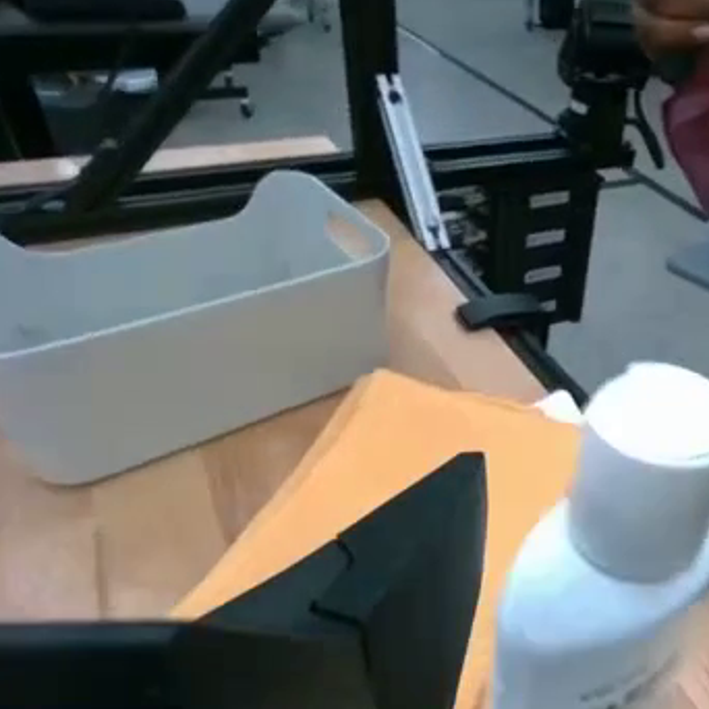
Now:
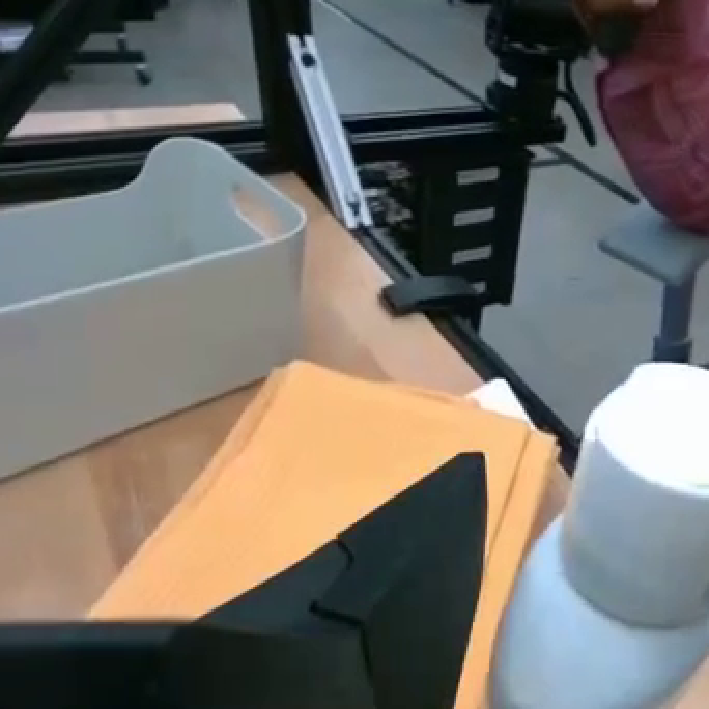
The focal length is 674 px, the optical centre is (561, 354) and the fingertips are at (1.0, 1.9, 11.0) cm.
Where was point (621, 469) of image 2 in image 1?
[605, 447]
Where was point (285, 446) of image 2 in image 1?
[367, 446]
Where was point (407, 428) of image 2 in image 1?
[477, 433]
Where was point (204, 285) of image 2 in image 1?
[300, 302]
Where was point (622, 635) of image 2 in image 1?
[613, 586]
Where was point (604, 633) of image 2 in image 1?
[597, 584]
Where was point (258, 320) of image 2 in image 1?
[344, 335]
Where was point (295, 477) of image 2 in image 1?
[376, 474]
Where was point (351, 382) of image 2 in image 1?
[427, 390]
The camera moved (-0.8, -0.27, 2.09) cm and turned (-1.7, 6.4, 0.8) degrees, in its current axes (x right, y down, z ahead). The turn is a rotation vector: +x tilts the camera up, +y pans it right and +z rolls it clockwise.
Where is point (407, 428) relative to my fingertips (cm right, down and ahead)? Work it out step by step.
Match in image 1: (477, 433)
Lens distortion: small, but the point shifts too little to triangulate reliably
Depth ~ 28.4 cm
Right of the camera = (x - centre x) * depth / focal length = (407 - 561) * 28.4 / 674 = -6.5 cm
Down from the camera = (y - centre y) * depth / focal length = (428 - 354) * 28.4 / 674 = 3.1 cm
From the fingertips = (right, down, depth) - fingertips = (-6.5, 3.1, 28.4) - (1.0, 1.9, 11.0) = (-7.5, 1.2, 17.4) cm
If I closed now, would that point be between the fingertips? no
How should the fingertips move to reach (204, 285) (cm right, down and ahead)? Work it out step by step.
Match in image 1: (300, 302)
Lens distortion: small
Without the rotation = (300, 302) rotated by (1.7, -6.4, -0.8) degrees = (207, 283)
Disparity in x = 207 - 204 = 3 px, too small to triangulate
Depth ~ 29.3 cm
Right of the camera ~ -15.7 cm
Down from the camera ~ -3.1 cm
From the fingertips = (right, down, depth) - fingertips = (-15.7, -3.1, 29.3) - (1.0, 1.9, 11.0) = (-16.7, -5.0, 18.3) cm
If I closed now, would that point be between the fingertips? no
